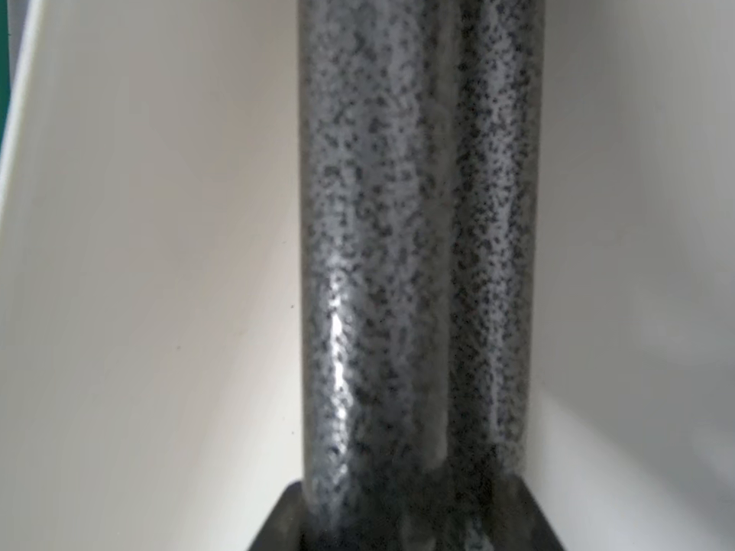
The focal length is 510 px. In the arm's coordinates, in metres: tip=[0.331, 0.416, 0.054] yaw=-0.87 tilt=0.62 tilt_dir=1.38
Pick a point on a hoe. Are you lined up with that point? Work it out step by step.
Hoe: at (371, 155)
Spot straight below the gripper: (406, 510)
Offset right in the picture ≈ 0.011 m, ignoring height (the point only appears left of the landing spot because of the viewpoint)
Offset up in the picture ≈ 0.058 m
Picture right, in the arm's axes = (cos(yaw), sin(yaw)) = (cos(-0.87), sin(-0.87)) = (0.645, -0.764)
Picture up, in the arm's axes = (-sin(yaw), cos(yaw)) = (0.764, 0.645)
Move = offset right × picture right + offset up × picture up = 0.011 × (0.645, -0.764) + 0.058 × (0.764, 0.645) = (0.051, 0.029) m
New position = tip + move = (0.331, 0.416) + (0.051, 0.029) = (0.382, 0.445) m
Length of the move = √(0.051² + 0.029²) = 0.059 m
Lined up (within 0.02 m)? 0.059 ≥ 0.02, so no
